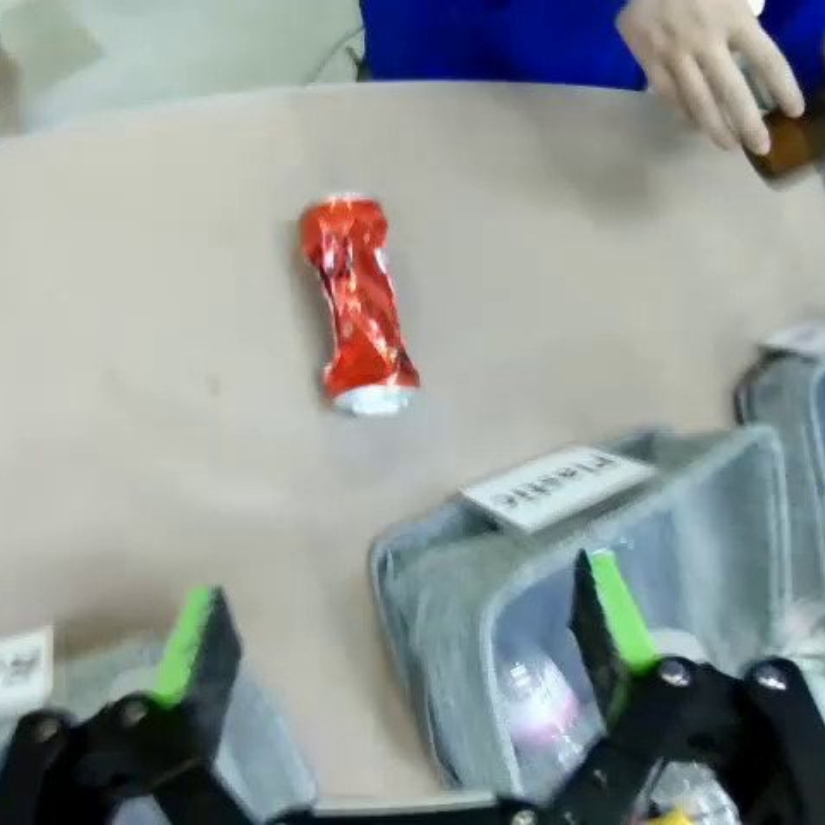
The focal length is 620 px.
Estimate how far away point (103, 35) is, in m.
1.304
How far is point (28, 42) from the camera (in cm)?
120.5
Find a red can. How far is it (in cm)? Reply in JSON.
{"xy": [360, 305], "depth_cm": 35.7}
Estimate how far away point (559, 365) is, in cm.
44.9
